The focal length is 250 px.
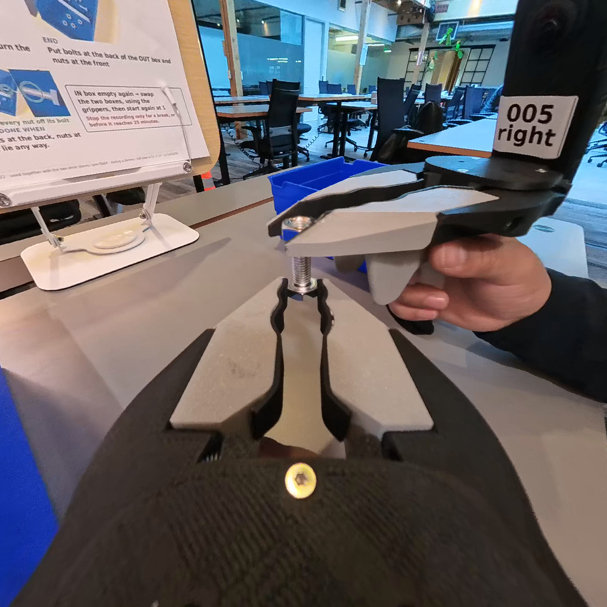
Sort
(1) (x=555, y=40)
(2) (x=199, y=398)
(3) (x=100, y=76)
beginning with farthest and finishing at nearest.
1. (3) (x=100, y=76)
2. (1) (x=555, y=40)
3. (2) (x=199, y=398)

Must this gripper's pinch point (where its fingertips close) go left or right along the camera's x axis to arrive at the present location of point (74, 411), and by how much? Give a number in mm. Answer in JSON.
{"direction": "left", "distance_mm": 189}

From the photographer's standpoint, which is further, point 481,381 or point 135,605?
point 481,381

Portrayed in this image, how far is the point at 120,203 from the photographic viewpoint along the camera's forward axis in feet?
6.33

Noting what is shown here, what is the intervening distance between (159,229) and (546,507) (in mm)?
580

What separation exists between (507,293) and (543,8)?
0.449ft

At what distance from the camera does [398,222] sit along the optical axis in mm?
107

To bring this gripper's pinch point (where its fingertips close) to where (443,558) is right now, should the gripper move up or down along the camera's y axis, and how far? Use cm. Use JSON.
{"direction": "down", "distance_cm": 5.5}

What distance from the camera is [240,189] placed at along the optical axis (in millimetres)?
656

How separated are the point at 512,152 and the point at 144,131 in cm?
37.9

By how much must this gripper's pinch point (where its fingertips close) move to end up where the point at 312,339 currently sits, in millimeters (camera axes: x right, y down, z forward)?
(10, 54, 123)

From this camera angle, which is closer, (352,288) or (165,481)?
(165,481)

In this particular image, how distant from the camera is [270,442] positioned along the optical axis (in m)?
0.20

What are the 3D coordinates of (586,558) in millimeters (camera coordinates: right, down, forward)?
(168, 151, 151)

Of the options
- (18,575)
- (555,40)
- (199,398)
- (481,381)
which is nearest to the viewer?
(199,398)

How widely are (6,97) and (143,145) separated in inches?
4.37

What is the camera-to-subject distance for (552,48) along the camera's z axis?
0.12 metres

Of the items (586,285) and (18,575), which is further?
(586,285)

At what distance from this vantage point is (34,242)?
426 millimetres

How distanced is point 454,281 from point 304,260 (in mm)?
125

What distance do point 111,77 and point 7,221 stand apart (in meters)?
1.58

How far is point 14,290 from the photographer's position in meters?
0.33

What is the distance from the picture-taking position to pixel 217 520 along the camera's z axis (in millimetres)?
45

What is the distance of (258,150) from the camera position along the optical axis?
9.094 feet

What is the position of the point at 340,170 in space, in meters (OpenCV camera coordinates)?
(0.076, -0.271, 0.517)

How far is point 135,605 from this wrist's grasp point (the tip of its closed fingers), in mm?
132

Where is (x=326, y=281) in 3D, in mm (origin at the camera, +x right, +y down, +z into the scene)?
(11, -11, 127)
